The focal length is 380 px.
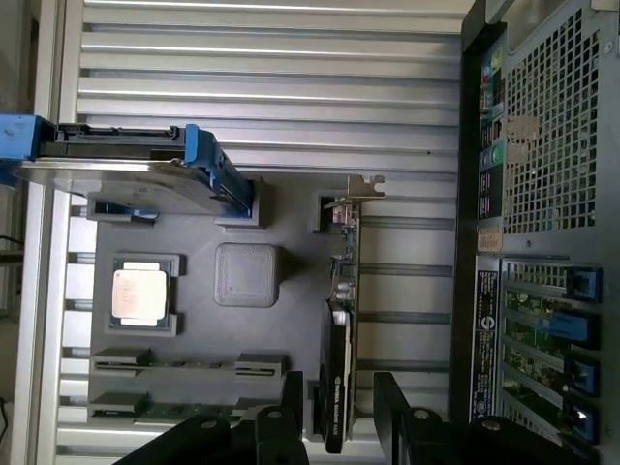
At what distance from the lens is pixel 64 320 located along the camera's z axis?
0.317 metres

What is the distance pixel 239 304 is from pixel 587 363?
0.521ft

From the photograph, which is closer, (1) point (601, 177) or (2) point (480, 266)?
(1) point (601, 177)

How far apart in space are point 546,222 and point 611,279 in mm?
54

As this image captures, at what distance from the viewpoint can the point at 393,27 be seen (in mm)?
324

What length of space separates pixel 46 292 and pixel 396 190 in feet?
1.021

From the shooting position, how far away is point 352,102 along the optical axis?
0.323 meters

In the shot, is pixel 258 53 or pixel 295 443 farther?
pixel 258 53

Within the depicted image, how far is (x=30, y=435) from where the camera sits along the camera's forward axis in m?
0.314

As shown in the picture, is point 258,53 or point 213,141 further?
point 258,53

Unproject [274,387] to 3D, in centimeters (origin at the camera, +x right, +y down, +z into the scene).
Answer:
(-2.8, 12.0, 30.4)

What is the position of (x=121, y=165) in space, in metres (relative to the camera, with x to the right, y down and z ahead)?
(-0.082, -0.032, 0.166)

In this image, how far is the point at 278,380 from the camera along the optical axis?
286mm

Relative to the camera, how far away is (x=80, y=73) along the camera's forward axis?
329 millimetres

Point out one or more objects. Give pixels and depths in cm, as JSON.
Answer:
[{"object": "gpu", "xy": [341, 321], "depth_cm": 23.2}, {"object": "grey holder tray", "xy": [194, 252], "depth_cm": 31.2}, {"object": "square CPU chip", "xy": [141, 294], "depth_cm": 29.5}]

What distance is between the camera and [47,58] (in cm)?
32.7

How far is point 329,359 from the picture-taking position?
23.2cm

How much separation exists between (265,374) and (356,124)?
0.214m
